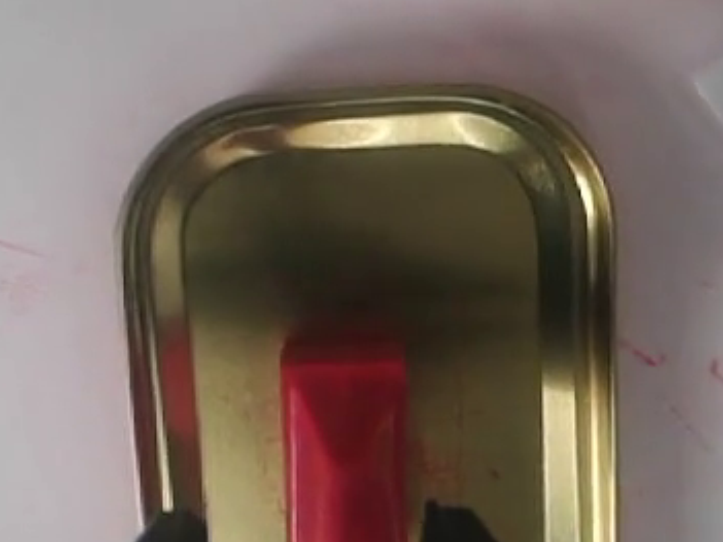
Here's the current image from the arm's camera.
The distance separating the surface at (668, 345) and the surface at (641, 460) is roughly two centimetres.
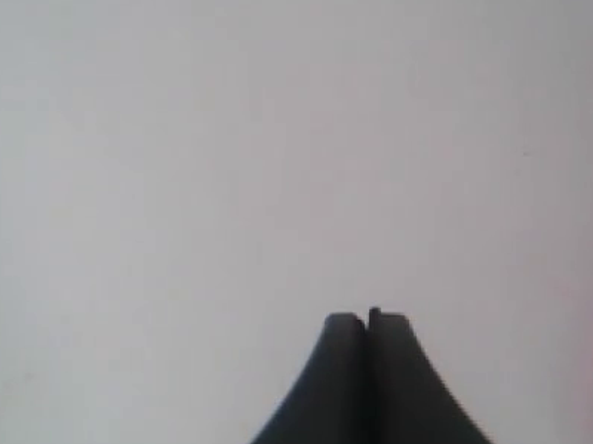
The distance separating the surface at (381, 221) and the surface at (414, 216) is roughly one centimetre.
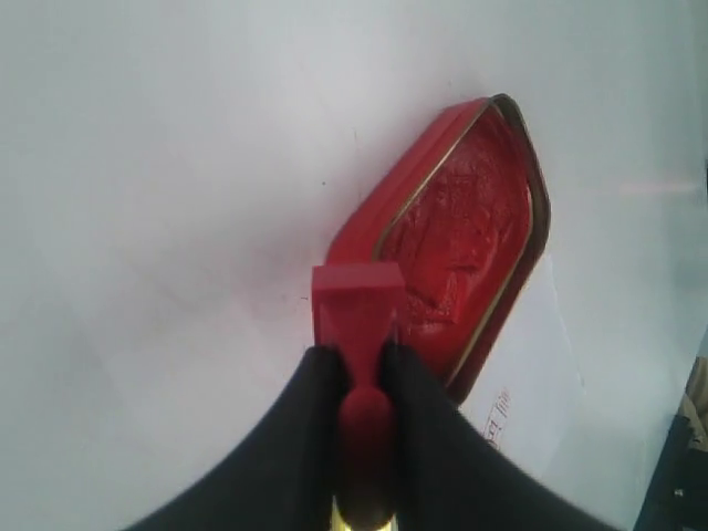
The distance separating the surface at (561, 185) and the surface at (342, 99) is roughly nineteen centimetres.
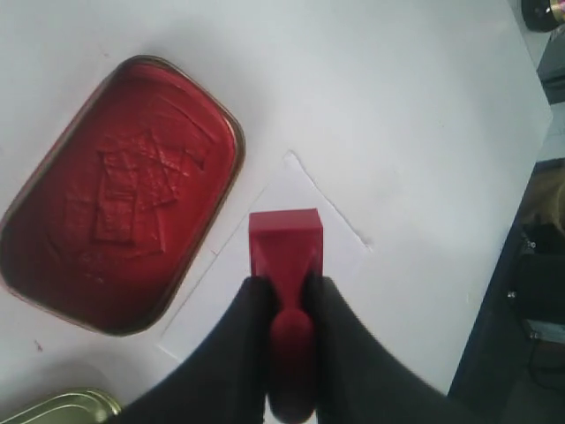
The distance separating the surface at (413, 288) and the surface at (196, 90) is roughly twenty-five centimetres.
